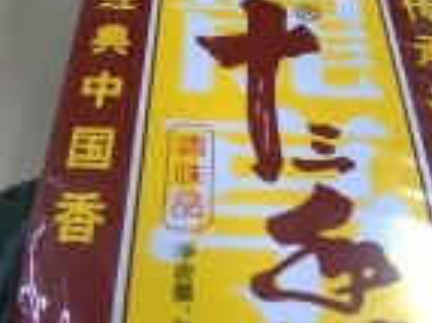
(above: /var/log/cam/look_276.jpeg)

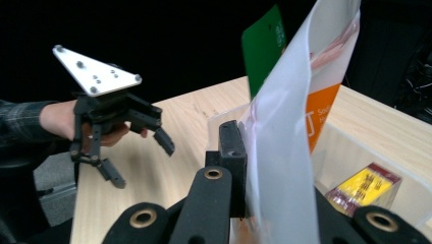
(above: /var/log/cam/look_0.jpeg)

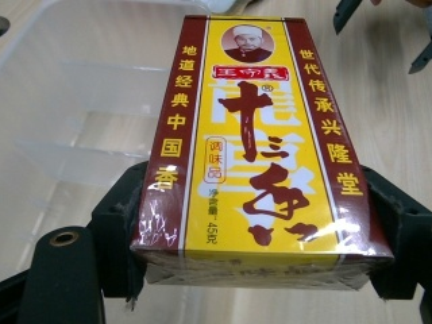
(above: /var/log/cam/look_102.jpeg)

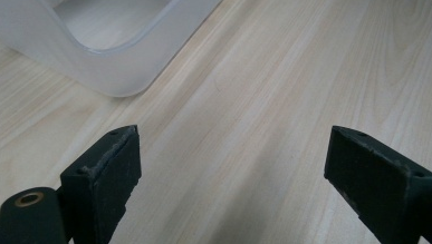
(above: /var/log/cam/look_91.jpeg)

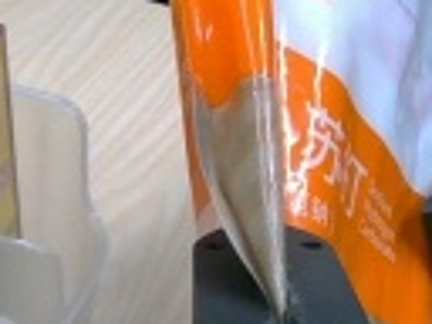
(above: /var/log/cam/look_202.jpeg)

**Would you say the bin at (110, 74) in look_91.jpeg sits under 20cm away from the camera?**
yes

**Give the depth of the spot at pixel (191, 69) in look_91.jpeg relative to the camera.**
Looks like 18.0cm.

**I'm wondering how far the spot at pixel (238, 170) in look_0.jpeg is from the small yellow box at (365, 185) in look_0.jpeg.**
I get 14.5cm.

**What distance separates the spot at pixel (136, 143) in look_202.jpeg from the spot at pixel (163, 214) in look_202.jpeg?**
About 5.9cm apart.

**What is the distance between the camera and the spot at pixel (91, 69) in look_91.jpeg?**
Somewhere near 13.0cm.

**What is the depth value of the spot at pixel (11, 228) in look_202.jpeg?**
Around 25.5cm.

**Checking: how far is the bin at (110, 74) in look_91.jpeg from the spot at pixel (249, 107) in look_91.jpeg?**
About 8.9cm apart.

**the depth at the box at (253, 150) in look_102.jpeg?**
Its depth is about 7.6cm.

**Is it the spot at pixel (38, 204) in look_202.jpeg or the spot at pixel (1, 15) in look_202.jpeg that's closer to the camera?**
Looks like the spot at pixel (38, 204) in look_202.jpeg.

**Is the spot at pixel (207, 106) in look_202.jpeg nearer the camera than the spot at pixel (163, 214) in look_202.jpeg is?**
yes

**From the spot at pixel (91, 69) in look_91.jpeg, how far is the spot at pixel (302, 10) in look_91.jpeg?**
That's roughly 18.7cm.

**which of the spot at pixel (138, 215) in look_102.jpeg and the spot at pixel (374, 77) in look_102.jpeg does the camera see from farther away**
The spot at pixel (374, 77) in look_102.jpeg is the farther one.

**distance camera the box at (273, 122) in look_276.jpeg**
About 7.9cm from the camera.

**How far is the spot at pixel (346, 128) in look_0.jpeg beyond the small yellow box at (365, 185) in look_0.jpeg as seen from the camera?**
Approximately 24.0cm.

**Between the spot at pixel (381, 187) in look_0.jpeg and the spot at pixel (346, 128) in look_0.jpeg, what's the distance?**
Estimated: 27.2cm.

